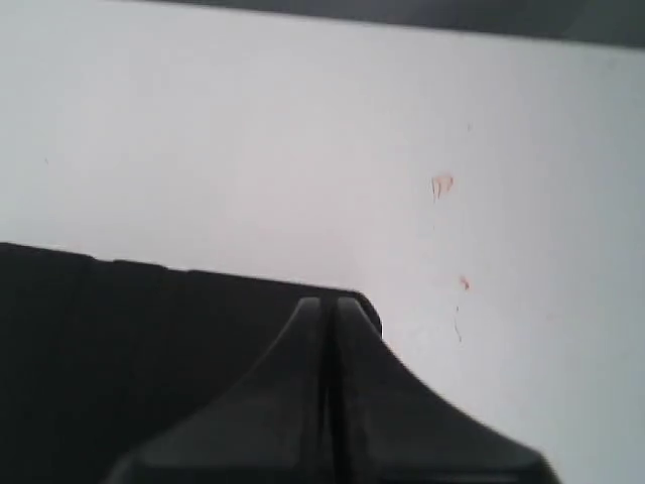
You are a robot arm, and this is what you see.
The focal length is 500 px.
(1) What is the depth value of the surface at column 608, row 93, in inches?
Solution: 15.2 inches or so.
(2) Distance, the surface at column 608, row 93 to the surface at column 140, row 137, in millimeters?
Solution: Close to 352 millimeters.
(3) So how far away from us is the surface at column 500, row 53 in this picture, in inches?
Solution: About 15.6 inches from the camera.
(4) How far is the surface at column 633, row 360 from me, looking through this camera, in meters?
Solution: Maybe 0.309 meters.
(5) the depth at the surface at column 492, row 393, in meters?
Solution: That's 0.296 meters.
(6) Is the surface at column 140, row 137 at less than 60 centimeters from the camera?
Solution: yep
